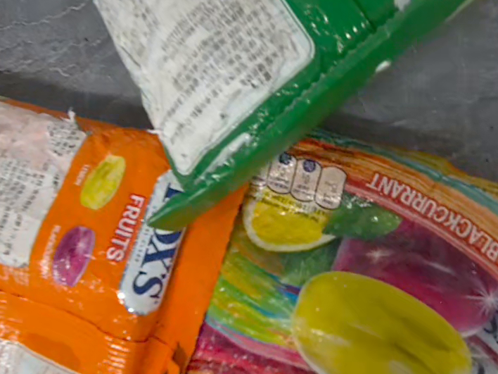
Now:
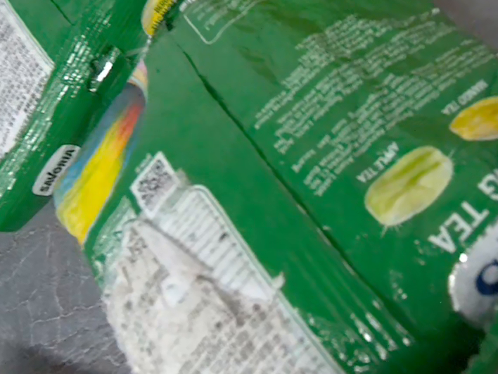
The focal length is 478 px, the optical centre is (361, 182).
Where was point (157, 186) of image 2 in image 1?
out of view
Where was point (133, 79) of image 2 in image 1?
out of view
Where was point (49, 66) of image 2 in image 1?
out of view
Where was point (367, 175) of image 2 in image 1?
out of view
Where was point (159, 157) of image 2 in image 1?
out of view
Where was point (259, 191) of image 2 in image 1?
out of view
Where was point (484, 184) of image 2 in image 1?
out of view
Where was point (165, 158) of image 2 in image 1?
out of view
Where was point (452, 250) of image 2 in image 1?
out of view
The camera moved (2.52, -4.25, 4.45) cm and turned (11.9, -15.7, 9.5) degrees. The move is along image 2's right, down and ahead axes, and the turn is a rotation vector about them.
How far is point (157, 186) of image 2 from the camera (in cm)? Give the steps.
Same point in image 1: out of view, so can't triangulate
Depth by eye ≈ 11.7 cm
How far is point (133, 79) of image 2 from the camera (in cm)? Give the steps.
Same point in image 1: out of view, so can't triangulate
Depth by eye ≈ 13.9 cm
